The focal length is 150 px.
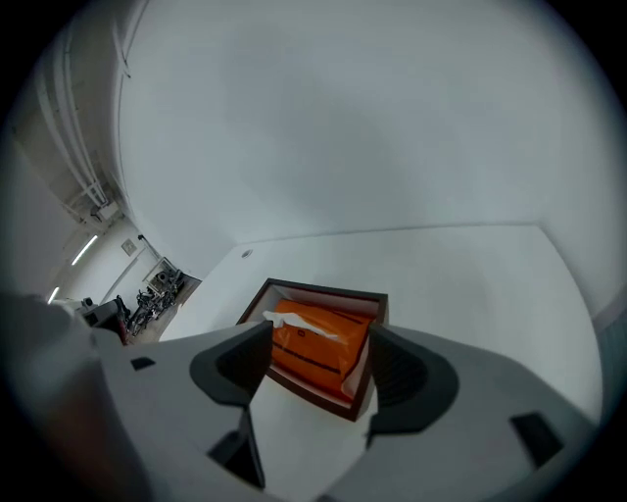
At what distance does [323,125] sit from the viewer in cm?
28.0

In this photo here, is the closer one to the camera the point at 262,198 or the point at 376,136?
the point at 376,136

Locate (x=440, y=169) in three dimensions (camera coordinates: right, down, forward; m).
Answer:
(0.287, -0.182, 0.246)

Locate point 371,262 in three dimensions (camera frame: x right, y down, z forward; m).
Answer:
(0.148, 0.033, 0.359)

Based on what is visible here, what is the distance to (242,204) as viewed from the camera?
569 millimetres

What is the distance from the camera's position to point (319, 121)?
274 mm

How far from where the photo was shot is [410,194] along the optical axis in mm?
319

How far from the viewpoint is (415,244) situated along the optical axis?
1.102 feet

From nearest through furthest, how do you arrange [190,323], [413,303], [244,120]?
[413,303]
[244,120]
[190,323]

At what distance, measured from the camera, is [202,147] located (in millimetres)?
415

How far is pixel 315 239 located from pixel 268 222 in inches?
8.75

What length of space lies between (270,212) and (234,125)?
1.065 feet

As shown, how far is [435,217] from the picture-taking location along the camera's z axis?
32.5 centimetres

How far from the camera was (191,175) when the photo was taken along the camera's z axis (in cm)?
54.1

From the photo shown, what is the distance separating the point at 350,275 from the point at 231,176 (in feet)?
1.773

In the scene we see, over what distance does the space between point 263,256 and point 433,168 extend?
0.641 meters

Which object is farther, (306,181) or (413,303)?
(306,181)
